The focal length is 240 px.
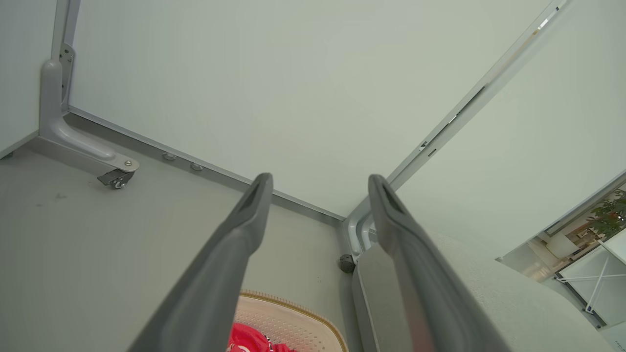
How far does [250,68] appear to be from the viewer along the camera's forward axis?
58.8 centimetres

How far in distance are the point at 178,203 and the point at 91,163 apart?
218 mm

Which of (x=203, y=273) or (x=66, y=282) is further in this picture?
(x=66, y=282)

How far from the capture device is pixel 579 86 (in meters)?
0.712

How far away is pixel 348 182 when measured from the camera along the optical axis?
0.842 m

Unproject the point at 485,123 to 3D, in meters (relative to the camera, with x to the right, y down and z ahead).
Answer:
(0.558, -0.148, 0.762)

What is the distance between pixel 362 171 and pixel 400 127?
187 millimetres

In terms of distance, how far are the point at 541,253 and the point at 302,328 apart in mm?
4375

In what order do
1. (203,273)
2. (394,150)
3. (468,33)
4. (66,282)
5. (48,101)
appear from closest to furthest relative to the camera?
(203,273) → (66,282) → (48,101) → (468,33) → (394,150)

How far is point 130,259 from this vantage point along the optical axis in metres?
0.485

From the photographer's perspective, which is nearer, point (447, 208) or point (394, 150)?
point (394, 150)

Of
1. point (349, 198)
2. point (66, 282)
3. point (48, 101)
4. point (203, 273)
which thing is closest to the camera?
point (203, 273)

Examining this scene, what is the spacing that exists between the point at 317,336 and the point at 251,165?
1.612 feet

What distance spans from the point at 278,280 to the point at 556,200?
49.69 inches

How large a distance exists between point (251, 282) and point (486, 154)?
2.855 feet

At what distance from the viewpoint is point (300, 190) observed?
32.99 inches

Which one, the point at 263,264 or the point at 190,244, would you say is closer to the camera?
the point at 190,244

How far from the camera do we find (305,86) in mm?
633

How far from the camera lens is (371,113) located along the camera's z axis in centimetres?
70.1

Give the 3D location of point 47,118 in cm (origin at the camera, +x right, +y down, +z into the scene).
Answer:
(-55.8, -10.7, 46.9)

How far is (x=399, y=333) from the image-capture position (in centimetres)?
49.9

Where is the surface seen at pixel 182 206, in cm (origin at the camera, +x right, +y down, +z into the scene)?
(-35.9, 10.2, 65.5)

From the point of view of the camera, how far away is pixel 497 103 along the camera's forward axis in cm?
72.3
